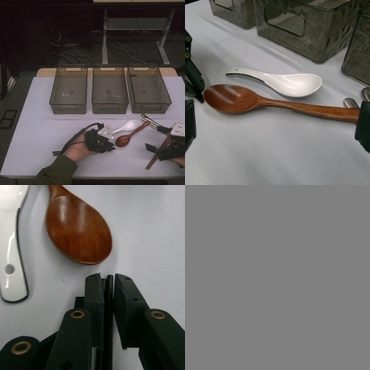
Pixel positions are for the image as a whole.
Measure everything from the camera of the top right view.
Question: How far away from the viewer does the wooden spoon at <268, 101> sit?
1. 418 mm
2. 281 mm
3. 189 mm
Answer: 3

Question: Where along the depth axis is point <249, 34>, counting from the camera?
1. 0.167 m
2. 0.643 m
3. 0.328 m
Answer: 3

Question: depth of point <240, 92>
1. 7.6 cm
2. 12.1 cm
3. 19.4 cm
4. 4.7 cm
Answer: 3

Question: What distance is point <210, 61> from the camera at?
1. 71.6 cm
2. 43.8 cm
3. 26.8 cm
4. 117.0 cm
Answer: 3

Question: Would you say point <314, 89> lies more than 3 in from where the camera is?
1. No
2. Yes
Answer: 2

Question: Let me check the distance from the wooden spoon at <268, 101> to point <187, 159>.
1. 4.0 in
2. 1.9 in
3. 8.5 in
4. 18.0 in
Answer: 1

